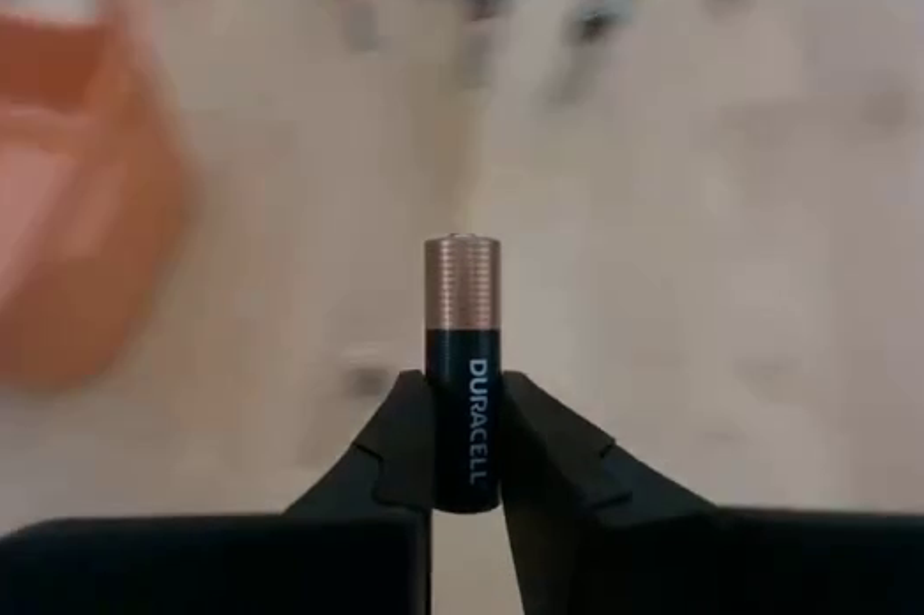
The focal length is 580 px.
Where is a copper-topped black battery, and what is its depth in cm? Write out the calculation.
Pixel: (463, 255)
Opposite edges: (463, 235), (463, 511)
Size in pixels = 511 - 235 = 276 px
Actual size ≈ 4.4 cm
Depth = focal length · actual size / size in pixels = 580 · 4.4 / 276 = 9.2 cm
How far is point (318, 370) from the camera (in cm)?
21.7
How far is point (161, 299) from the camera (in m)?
0.228
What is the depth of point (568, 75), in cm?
26.4
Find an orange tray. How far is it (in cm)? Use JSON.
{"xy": [15, 172], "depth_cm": 24.9}
